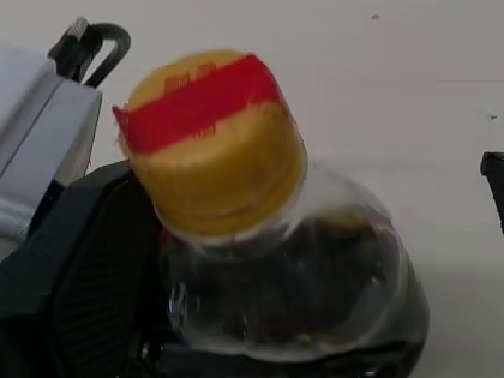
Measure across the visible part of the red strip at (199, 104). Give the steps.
Actual size ≈ 2.6 cm
Endpoints: (122, 130), (274, 79)
Apparent size = √((274 - 122)² + (130 - 79)²) = 160 px
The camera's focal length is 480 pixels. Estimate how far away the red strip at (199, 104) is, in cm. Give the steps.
Distance from the camera = focal length × actual size / apparent size = 480 × 2.6 / 160 = 7.8 cm
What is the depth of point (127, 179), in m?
0.08
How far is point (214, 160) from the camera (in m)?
0.07
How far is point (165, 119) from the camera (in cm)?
7.3
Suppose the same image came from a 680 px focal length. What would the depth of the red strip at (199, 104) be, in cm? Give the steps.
Distance from the camera = focal length × actual size / apparent size = 680 × 2.6 / 160 = 11.1 cm
